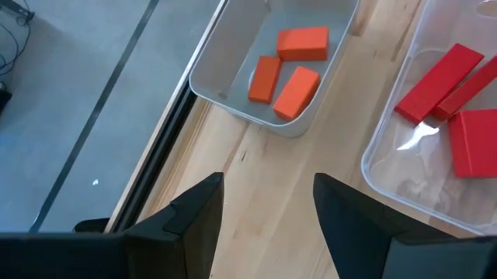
[request] from the fingertips, is the deep red bar located at x=463, y=94 under 10 centimeters away
Return a boolean.
[reply] False
[request] Tell me which way, left or right, the TCP should go for the deep red block located at x=461, y=58.
[reply] right
[request] In gripper-forward terms, how far away is the deep red block located at x=461, y=58 from the tips in centimeters? A rough figure will do. Just the number.
[reply] 17
[request] Quick sanity check: is the orange cube located at x=299, y=90 closer than 43 centimeters to the end effector tips? Return a boolean.
[reply] True
